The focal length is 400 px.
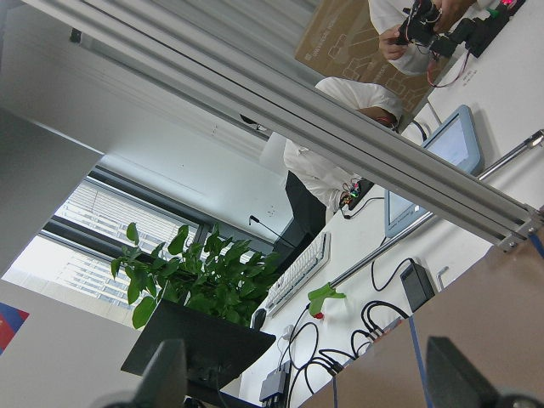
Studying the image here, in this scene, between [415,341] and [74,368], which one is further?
[74,368]

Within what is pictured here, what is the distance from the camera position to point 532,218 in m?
0.503

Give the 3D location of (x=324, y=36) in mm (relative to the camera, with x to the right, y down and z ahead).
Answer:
(344, -1138, 2693)

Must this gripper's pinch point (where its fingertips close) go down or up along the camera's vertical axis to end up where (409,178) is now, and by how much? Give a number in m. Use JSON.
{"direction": "up", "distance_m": 0.089}

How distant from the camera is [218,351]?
42.59 inches

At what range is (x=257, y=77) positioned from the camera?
43.1 centimetres

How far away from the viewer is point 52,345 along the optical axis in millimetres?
2310

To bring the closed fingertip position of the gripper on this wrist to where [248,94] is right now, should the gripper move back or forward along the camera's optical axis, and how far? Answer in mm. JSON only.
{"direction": "forward", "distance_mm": 278}

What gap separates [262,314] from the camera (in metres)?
1.620

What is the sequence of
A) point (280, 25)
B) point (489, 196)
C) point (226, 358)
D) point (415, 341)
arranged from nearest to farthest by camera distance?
point (489, 196)
point (415, 341)
point (226, 358)
point (280, 25)

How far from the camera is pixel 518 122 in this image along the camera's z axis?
0.752m

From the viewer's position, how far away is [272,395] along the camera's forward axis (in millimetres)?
1168

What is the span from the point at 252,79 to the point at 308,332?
3.037ft

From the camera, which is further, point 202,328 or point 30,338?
point 30,338

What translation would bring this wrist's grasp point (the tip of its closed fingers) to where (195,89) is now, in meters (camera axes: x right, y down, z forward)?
(-0.099, -0.185, 0.279)

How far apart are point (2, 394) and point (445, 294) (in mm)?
2334

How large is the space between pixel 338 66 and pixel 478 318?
250.5 centimetres

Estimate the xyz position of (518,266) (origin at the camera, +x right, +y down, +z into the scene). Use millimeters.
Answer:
(323, 83, 521)

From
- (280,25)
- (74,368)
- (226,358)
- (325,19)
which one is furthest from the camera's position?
(280,25)

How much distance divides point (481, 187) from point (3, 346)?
2.574m

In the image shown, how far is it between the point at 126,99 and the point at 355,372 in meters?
3.481

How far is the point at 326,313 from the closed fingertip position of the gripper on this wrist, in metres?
1.020

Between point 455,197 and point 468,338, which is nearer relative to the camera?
point 455,197

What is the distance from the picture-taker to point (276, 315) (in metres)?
1.506

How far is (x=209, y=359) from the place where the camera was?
1.113 m

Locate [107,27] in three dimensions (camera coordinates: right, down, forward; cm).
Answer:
(-17.0, -18.1, 40.4)

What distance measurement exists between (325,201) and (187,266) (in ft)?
5.717
